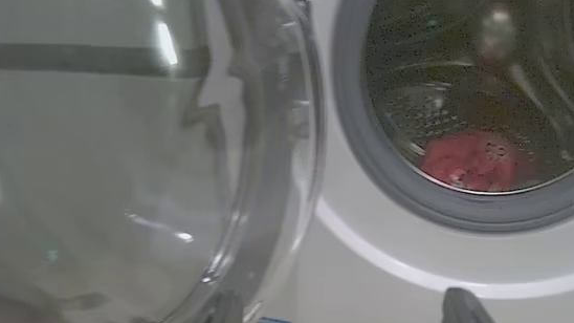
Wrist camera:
Would the red garment make it through a 1 inch-wide passage?
no

I'm curious how long the red garment is. Reply in plain English.
Roughly 4.0 inches at its longest.

